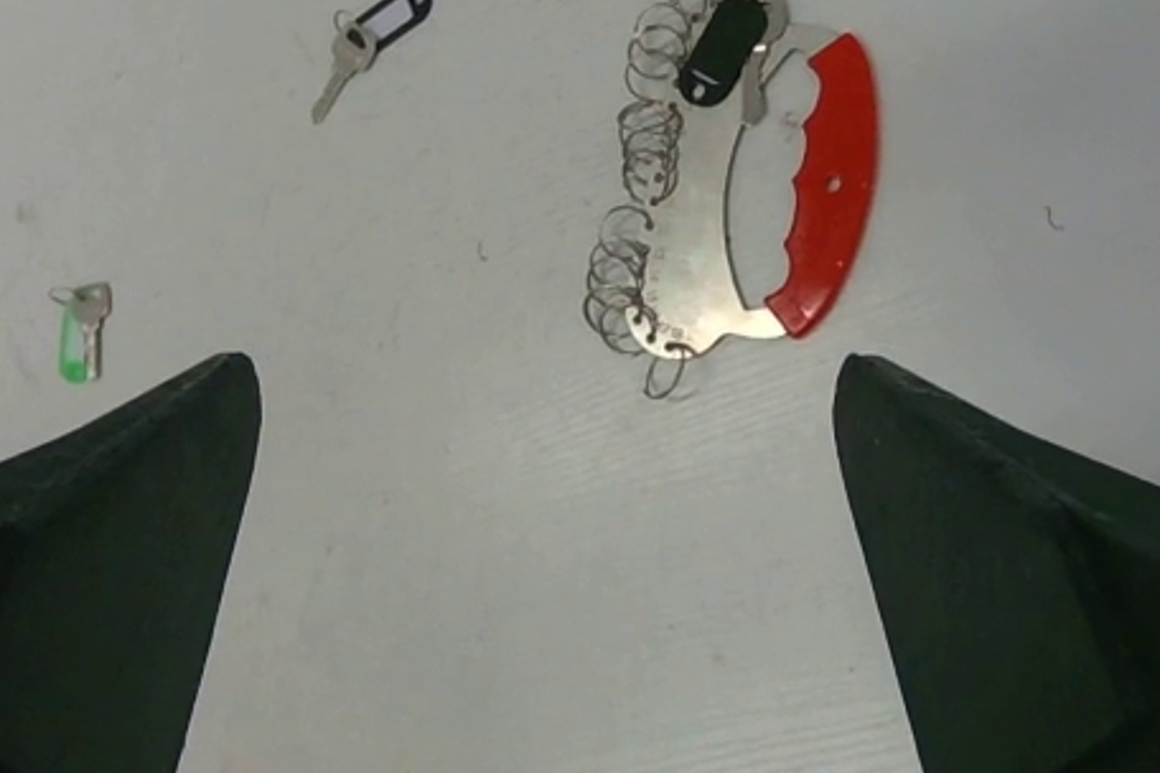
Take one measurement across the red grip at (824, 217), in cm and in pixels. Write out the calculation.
Physical span ≈ 11.4 cm
Endpoints: (804, 332), (856, 42)
Span in pixels = √((856 − 804)² + (332 − 42)²) = 295 px
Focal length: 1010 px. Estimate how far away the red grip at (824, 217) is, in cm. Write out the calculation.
Depth = focal length × physical span / span in pixels = 1010 × 11.4 / 295 = 39.0 cm
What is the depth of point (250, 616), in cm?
46.6
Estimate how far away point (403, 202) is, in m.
0.47
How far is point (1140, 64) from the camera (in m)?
0.34
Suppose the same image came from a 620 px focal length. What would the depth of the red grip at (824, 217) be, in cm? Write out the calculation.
Depth = focal length × physical span / span in pixels = 620 × 11.4 / 295 = 24.0 cm
